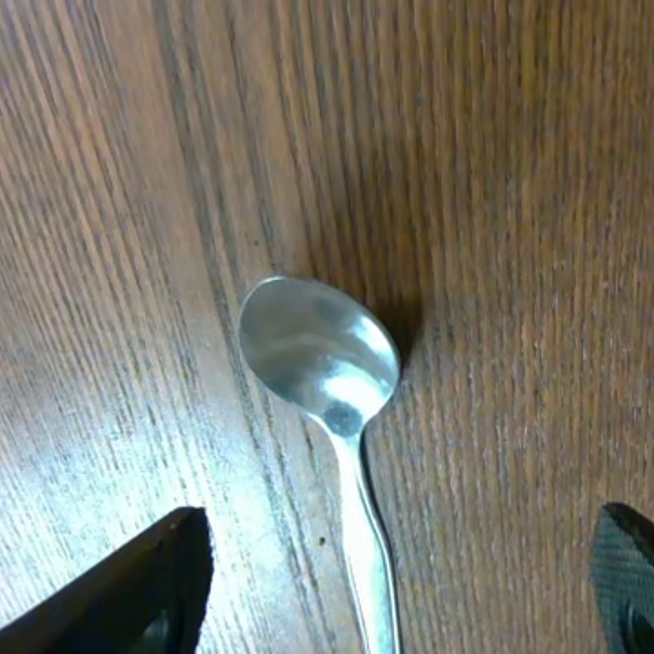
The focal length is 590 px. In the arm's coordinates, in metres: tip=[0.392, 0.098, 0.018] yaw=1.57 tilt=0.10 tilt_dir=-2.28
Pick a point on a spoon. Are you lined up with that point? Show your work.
Spoon: at (320, 353)
Spot straight below the gripper: (412, 444)
Gap right in the image: about -0.016 m
Gap up in the image: about 0.022 m
Image right, in the arm's axes = (cos(yaw), sin(yaw)) = (cos(1.57), sin(1.57)) = (0.001, 1.000)
Image up, in the arm's axes = (-sin(yaw), cos(yaw)) = (-1.000, 0.001)
Move = gap right * image right + gap up * image up = -0.016 * (0.001, 1.000) + 0.022 * (-1.000, 0.001) = (-0.022, -0.016) m
New position = tip + move = (0.392, 0.098) + (-0.022, -0.016) = (0.370, 0.082) m
Distance to move = sqrt((-0.022)^2 + (-0.016)^2) = 0.027 m
Lined up (within 0.02 m)? 0.027 >= 0.02, so no
